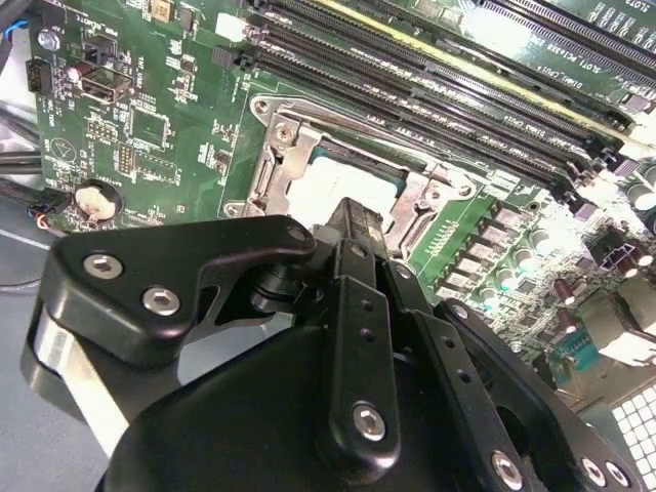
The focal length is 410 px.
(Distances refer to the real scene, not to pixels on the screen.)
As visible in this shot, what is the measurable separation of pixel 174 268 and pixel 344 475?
1.90 inches

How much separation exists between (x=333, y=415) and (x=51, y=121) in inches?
7.68

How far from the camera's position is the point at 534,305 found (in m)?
0.22

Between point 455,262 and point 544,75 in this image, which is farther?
point 455,262

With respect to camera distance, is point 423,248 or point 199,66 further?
point 423,248

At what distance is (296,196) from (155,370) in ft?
0.40

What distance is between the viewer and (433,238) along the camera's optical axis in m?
0.20

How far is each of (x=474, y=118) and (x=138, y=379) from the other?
0.15 metres

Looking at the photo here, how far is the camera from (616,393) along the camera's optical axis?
0.20 m

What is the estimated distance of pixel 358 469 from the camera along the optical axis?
5.9 centimetres

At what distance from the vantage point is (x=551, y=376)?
0.739 ft

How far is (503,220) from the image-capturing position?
0.598 ft

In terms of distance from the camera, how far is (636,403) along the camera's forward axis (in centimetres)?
19.3

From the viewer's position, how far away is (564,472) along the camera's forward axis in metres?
0.08

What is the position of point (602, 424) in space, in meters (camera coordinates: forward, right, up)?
(0.206, 0.141, -0.093)

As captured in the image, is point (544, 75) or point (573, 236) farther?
point (573, 236)

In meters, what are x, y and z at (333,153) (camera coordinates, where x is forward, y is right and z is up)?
(0.173, 0.003, 0.038)
